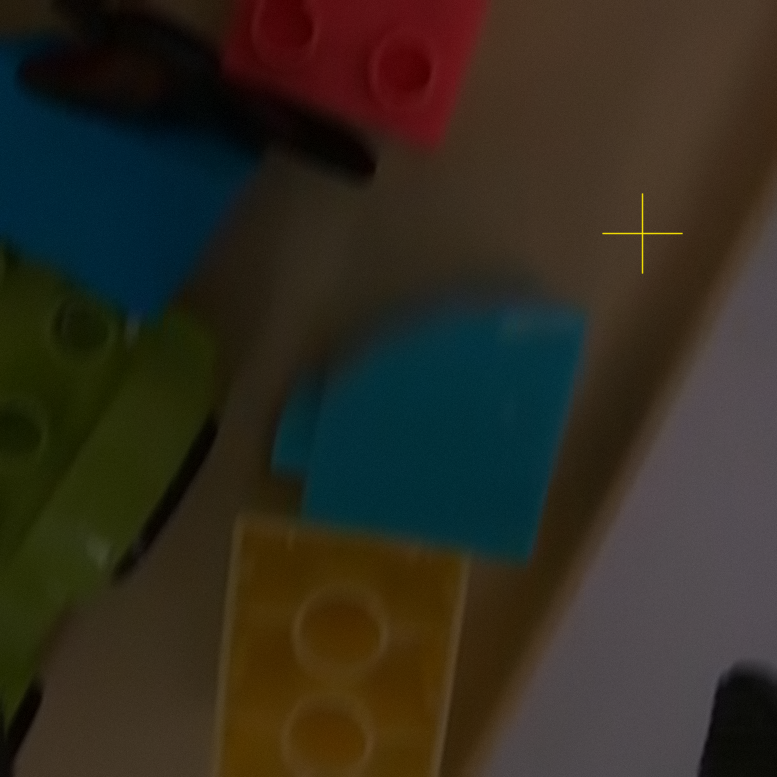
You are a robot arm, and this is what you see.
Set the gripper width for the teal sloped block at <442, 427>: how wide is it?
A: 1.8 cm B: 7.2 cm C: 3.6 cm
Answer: C
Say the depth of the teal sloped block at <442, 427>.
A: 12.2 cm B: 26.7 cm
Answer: A
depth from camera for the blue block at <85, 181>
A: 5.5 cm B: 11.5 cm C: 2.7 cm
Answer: B
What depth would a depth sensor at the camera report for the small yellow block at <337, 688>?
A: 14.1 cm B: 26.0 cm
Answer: A
